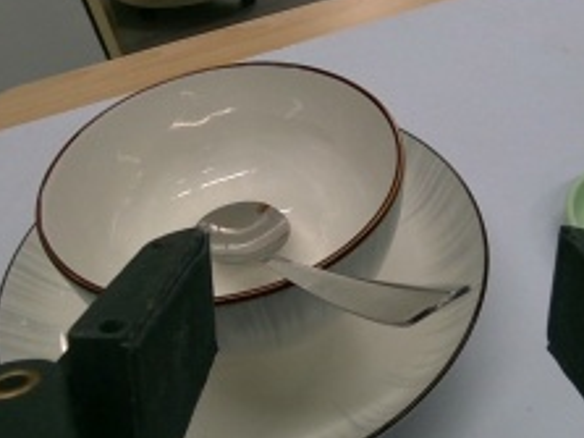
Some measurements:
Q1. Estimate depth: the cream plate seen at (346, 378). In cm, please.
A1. 19.0 cm

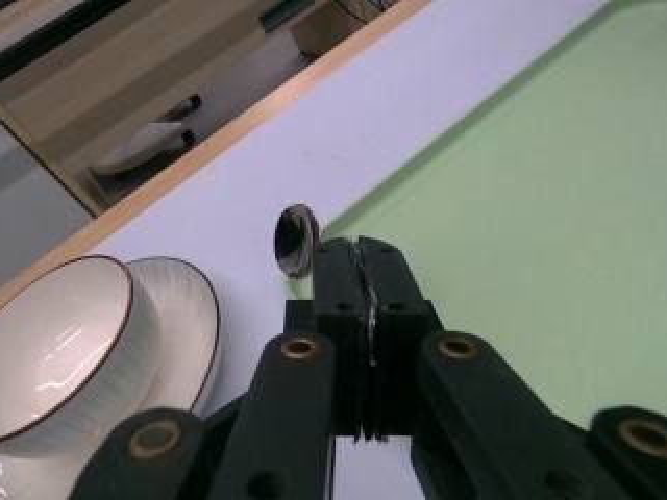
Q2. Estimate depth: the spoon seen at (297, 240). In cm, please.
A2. 21.1 cm

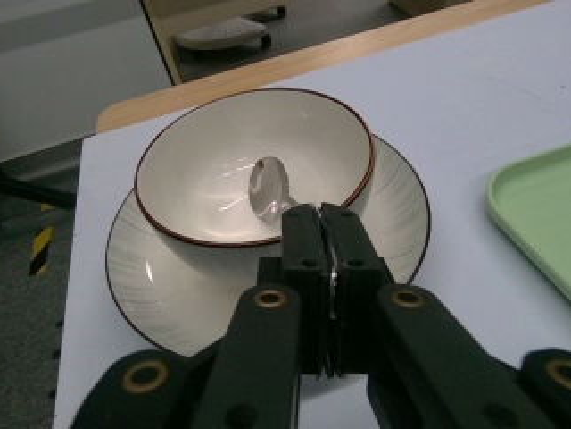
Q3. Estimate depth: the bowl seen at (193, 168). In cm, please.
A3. 21.2 cm

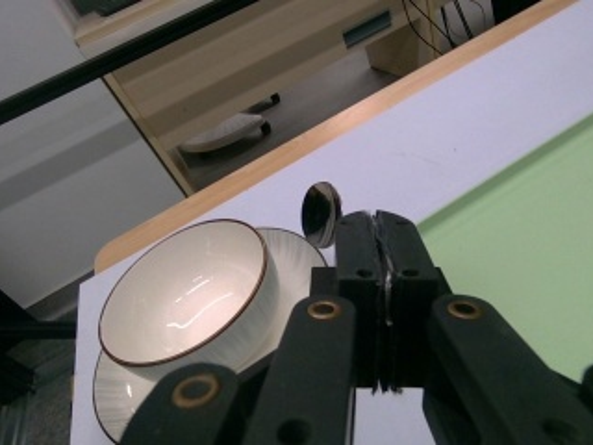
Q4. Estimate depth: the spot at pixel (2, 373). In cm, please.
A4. 117.0 cm

